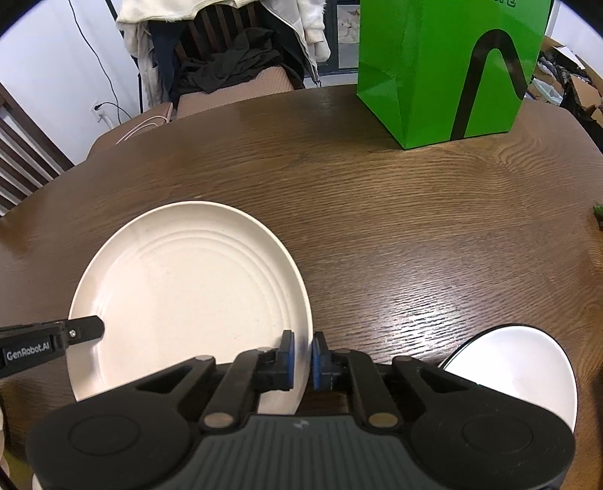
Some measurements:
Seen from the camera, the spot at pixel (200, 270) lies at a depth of 7.3 in.
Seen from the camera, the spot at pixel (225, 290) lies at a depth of 7.0 in.
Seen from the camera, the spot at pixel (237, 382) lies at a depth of 2.9 in.
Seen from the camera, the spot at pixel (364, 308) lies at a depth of 7.3 in.
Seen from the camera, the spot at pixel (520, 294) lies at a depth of 6.9 in.
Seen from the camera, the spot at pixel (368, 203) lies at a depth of 8.4 in.
